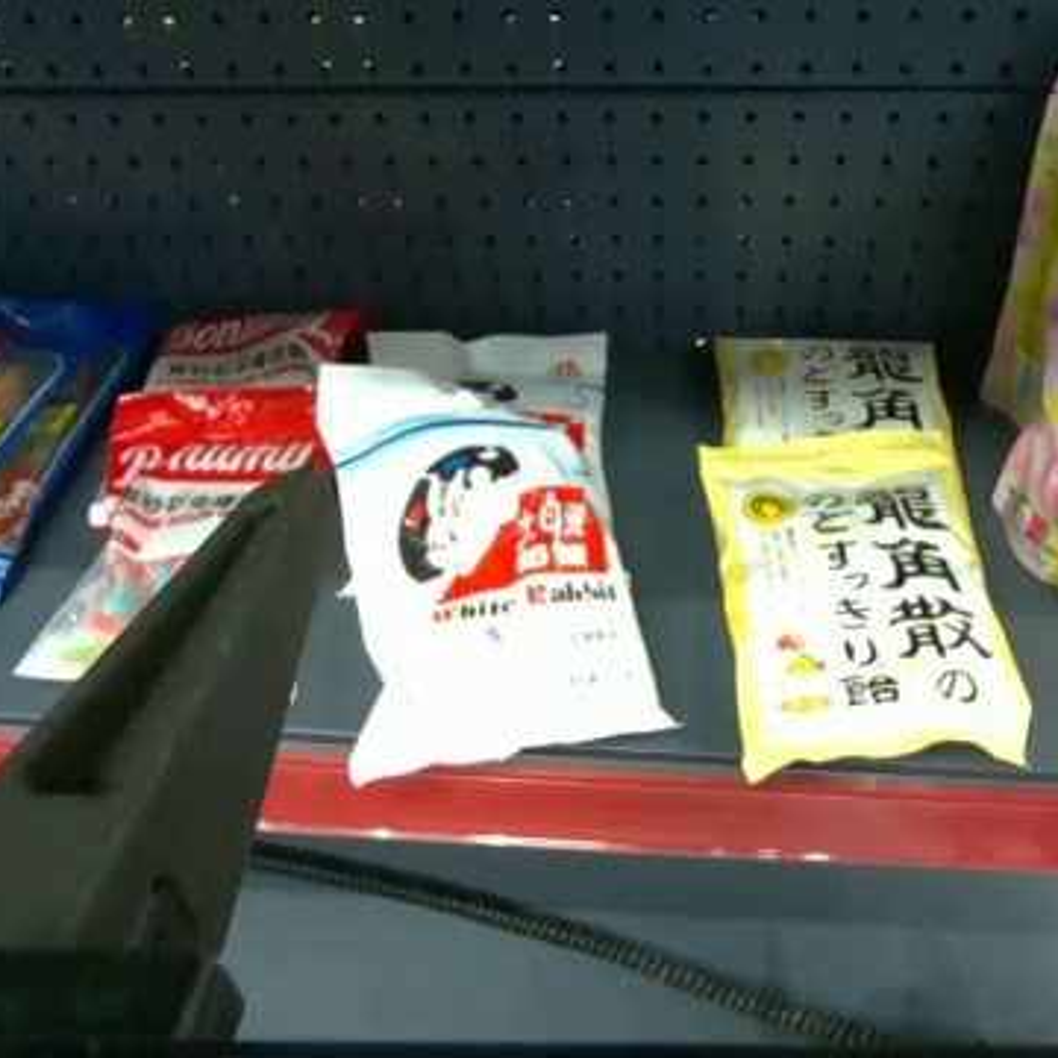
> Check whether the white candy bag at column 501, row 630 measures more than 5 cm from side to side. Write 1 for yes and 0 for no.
1
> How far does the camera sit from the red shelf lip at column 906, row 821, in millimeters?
Estimated at 348 mm.
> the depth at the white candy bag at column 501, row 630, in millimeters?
Depth: 348 mm.
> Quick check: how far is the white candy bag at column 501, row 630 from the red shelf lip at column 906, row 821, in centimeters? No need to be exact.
Looks like 16 cm.
